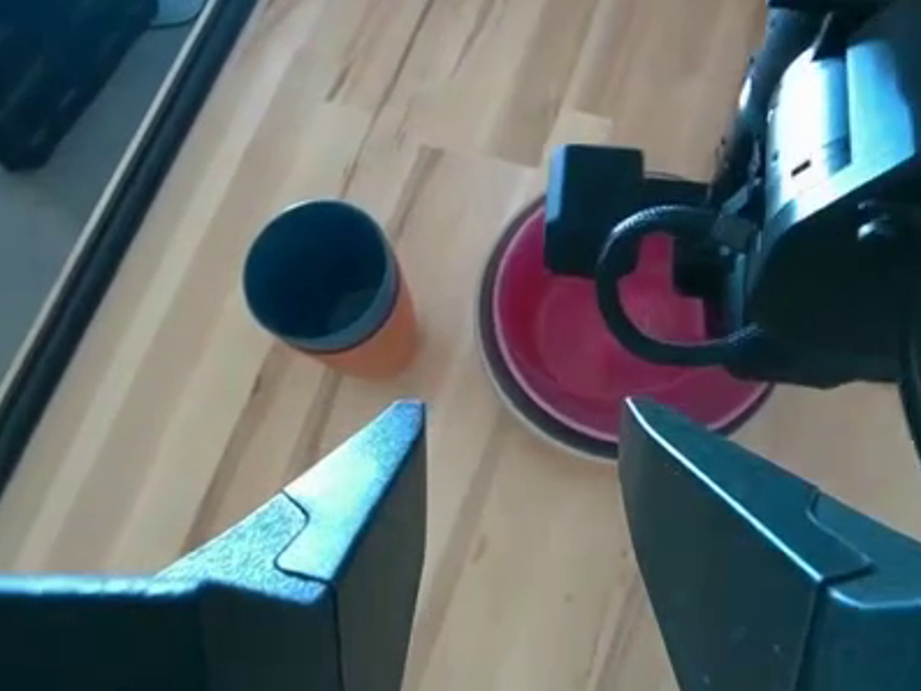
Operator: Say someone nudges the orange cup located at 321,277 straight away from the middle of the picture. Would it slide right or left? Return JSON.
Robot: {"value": "left"}
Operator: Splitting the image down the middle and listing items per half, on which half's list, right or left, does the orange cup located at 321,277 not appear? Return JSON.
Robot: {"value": "right"}
